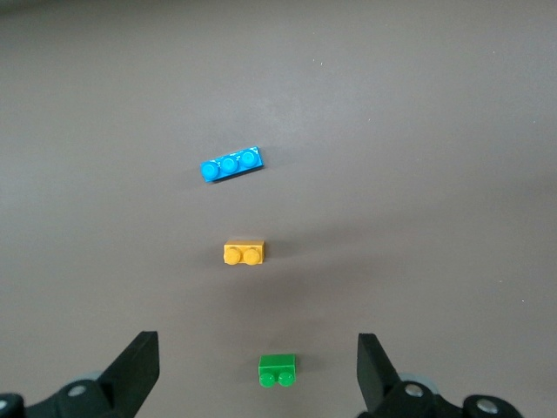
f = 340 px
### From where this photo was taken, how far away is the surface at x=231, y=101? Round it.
55 centimetres

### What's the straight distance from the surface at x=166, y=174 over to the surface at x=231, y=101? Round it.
16 centimetres

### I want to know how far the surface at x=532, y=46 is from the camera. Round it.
53 centimetres

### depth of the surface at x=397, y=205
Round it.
57 centimetres

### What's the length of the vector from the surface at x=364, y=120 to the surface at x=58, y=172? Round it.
53 centimetres

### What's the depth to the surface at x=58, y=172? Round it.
58 centimetres

